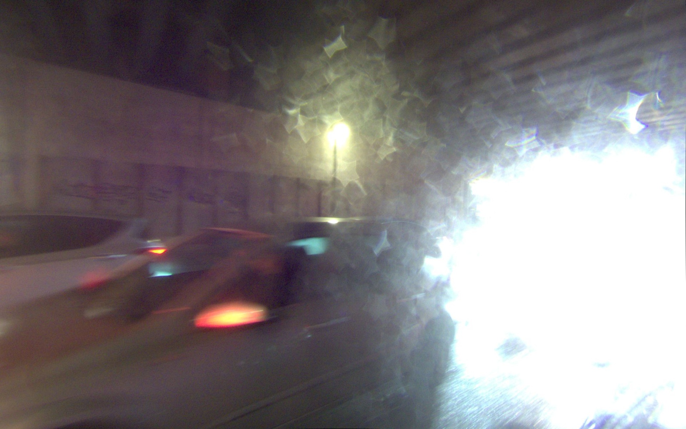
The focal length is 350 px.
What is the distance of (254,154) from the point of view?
40.0 feet

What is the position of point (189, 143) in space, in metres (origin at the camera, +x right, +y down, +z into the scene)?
(-4.52, -1.96, 10.79)

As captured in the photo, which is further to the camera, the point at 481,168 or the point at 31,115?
the point at 481,168

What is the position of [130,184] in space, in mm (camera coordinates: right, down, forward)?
(-5734, -695, 9788)

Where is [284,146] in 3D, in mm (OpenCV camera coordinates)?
(-1967, -2250, 12952)

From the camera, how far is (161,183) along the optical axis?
10.3 meters

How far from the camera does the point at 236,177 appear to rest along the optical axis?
11.8 m

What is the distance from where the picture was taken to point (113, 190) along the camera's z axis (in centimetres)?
951

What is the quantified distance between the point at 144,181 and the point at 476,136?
15172 millimetres

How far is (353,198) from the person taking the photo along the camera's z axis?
15240 mm

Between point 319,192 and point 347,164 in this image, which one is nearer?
point 319,192

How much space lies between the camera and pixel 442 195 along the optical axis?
19.6 m

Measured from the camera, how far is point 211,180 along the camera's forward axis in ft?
36.9

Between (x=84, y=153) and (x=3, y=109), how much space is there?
173 centimetres

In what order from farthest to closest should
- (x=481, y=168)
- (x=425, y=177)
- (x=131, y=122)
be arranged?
(x=481, y=168)
(x=425, y=177)
(x=131, y=122)

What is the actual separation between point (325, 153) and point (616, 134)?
14.2 metres

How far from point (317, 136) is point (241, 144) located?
127 inches

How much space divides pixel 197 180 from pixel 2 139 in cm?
442

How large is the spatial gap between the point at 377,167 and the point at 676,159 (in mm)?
67513

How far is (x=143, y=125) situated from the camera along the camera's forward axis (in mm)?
9923

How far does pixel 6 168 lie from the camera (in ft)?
26.7

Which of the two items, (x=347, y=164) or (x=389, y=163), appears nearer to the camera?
(x=347, y=164)

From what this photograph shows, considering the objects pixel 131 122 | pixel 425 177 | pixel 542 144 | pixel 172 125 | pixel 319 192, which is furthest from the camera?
pixel 542 144
